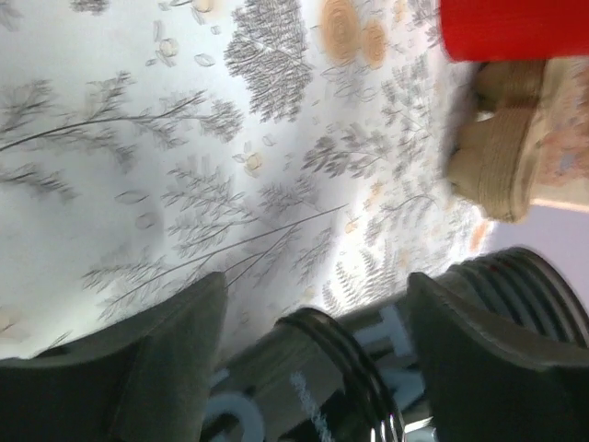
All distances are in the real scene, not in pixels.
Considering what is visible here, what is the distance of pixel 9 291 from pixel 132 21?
0.099 metres

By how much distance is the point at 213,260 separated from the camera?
19.2 cm

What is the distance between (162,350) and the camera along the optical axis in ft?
0.283

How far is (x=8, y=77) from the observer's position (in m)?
0.120

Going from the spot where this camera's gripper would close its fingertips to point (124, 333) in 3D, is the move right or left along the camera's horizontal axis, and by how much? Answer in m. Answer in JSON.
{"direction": "left", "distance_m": 0.046}

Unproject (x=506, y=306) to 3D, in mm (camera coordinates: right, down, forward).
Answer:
(86, 35, 154)

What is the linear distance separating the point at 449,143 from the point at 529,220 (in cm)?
38.9

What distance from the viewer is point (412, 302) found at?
0.130 m

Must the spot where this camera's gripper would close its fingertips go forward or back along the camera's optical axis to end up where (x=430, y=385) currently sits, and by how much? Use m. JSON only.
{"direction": "back", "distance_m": 0.039}

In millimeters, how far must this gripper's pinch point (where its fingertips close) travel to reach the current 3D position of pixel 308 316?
29

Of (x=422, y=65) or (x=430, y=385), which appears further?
(x=422, y=65)

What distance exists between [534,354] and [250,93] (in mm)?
162

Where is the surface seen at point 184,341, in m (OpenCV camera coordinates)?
(-0.027, 0.030, 0.099)

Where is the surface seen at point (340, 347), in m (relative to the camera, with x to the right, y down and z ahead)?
(0.019, 0.051, 0.157)

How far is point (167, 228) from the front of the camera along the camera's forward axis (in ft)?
0.556

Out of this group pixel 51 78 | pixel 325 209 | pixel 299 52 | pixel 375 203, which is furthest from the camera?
pixel 375 203

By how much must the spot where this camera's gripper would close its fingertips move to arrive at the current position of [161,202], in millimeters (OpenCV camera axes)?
(-63, -28, 16)

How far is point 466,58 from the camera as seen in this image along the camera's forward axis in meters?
0.353

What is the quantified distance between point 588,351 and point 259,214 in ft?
0.529

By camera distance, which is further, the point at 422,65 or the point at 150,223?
the point at 422,65

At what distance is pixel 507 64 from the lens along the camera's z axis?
0.389 metres

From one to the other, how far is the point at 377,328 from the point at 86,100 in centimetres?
13.9

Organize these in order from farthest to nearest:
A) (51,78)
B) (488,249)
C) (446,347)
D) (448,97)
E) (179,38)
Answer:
1. (488,249)
2. (448,97)
3. (179,38)
4. (51,78)
5. (446,347)

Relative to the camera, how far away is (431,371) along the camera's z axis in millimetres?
108

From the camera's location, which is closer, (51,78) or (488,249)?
(51,78)

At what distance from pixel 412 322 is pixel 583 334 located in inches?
2.91

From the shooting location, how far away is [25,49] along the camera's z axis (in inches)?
4.81
